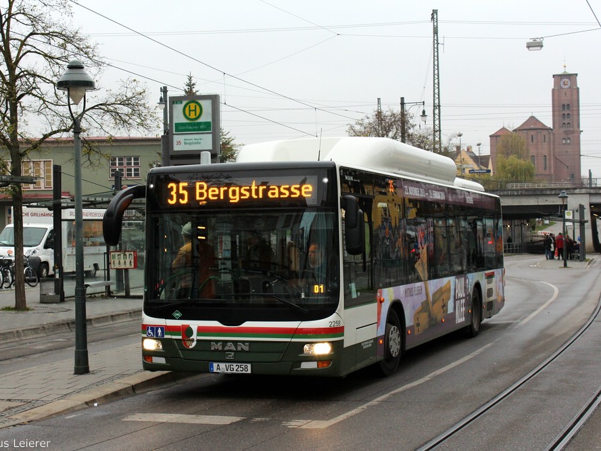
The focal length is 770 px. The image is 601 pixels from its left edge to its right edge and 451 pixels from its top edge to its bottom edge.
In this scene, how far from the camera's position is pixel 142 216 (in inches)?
1002

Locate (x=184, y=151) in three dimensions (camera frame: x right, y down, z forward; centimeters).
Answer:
(-314, -200, 2079)

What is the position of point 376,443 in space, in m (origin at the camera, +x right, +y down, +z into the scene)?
(0.64, 1.85, 6.50)

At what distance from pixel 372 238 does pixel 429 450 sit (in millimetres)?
3545

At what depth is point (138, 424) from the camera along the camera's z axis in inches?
291

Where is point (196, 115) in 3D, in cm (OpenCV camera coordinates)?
(-278, -292, 2042)

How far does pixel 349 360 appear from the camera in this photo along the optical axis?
853 centimetres

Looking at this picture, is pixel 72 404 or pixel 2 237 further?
pixel 2 237

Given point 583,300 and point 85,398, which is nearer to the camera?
point 85,398

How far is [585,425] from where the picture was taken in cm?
715

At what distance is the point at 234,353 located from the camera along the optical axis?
8358 millimetres

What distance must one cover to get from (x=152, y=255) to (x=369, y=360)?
2.84m

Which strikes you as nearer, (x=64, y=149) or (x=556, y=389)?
(x=556, y=389)

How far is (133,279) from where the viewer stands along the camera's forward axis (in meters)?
24.3

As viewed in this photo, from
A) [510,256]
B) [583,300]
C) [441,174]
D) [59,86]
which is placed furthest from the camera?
[510,256]

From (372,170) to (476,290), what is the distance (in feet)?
18.7

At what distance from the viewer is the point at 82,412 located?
8079 mm

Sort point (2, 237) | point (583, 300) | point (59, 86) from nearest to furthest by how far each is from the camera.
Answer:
point (59, 86) → point (583, 300) → point (2, 237)

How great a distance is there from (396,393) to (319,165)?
2786 mm

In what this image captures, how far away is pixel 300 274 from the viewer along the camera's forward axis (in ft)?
27.1

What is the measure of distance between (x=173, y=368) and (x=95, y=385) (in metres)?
1.20

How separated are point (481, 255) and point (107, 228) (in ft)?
27.8

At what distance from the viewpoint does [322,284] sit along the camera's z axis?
824 cm
